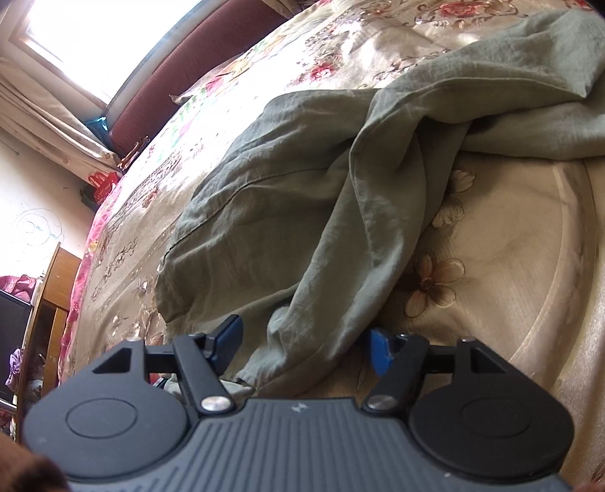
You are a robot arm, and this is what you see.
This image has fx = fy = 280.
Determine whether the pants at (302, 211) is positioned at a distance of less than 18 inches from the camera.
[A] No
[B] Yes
[B]
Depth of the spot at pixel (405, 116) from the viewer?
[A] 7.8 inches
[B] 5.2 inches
[B]
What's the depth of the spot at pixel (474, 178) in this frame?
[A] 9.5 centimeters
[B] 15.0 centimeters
[B]
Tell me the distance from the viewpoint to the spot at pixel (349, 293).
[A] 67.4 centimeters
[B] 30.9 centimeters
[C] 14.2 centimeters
[C]
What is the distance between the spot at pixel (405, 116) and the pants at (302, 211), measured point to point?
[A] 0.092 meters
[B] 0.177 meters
[A]
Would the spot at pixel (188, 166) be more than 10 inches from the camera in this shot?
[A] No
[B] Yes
[B]
